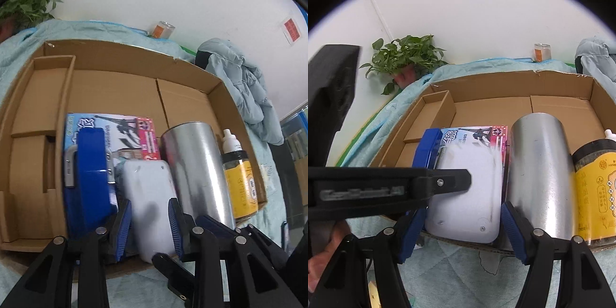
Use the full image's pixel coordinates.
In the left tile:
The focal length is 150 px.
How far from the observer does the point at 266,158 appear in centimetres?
48.8

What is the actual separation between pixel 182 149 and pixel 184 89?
9.69 inches

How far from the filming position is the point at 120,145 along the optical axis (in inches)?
7.20

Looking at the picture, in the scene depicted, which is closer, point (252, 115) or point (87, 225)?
point (87, 225)

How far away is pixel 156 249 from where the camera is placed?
0.12 m

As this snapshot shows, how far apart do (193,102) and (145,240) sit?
0.33 metres

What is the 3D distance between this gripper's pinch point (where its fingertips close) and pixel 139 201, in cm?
1.9

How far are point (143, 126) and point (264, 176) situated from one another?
47.8 centimetres

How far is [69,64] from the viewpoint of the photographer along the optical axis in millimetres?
176

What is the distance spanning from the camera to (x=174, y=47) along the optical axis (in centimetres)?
52.8

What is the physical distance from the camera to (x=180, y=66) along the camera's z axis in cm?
30.1

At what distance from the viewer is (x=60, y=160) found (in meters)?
0.12

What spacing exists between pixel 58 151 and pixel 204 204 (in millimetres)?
168

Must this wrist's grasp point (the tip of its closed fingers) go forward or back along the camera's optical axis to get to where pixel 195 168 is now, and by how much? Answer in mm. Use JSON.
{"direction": "forward", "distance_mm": 43}

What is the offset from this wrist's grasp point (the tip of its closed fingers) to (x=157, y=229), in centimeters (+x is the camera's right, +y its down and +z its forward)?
(0.8, 3.3, 0.8)

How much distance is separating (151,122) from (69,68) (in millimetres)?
157

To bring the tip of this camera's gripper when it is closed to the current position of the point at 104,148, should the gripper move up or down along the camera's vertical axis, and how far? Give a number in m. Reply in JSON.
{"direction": "up", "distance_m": 0.049}

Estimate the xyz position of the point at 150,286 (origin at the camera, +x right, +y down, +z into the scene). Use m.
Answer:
(-0.004, 0.195, 0.150)

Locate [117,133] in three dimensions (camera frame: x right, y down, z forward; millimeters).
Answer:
(-48, -27, 188)

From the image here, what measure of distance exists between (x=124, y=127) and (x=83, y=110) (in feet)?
0.29

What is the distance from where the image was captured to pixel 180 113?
1.018ft

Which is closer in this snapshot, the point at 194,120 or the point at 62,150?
the point at 62,150

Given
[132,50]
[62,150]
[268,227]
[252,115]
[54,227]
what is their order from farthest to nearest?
[252,115] → [268,227] → [132,50] → [62,150] → [54,227]

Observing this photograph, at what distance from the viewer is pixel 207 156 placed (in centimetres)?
17.5

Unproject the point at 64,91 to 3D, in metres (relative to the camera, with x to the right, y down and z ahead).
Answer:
(-0.112, -0.081, 0.148)

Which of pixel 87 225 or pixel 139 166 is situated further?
pixel 139 166

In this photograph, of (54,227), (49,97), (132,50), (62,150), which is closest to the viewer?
(54,227)
